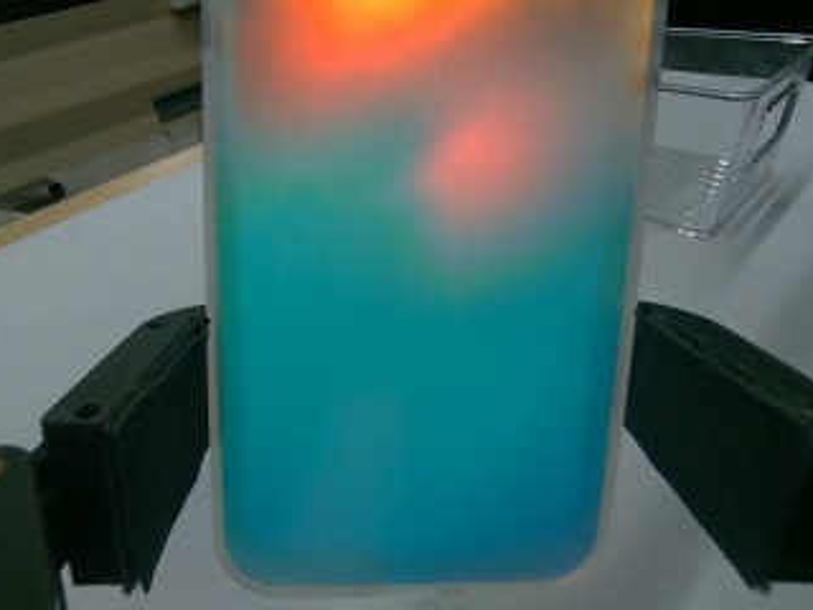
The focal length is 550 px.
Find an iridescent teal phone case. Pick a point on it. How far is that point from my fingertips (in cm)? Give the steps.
Where the fingertips would meet: pixel (410, 341), depth ≈ 11.4 cm
Iridescent teal phone case: pixel (425, 123), depth ≈ 8.0 cm
Ahead = object depth - fingertip depth = 8.0 - 11.4 = -3.4 cm
Right of the fingertips ≈ -0.1 cm
Down from the fingertips ≈ -3.4 cm
Total distance = √(ahead² + right² + down²) = √((-3.4)² + (-0.1)² + (-3.4)²) = 4.8 cm
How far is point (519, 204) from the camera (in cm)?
8.3
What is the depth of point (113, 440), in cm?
6.4
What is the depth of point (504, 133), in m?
0.081
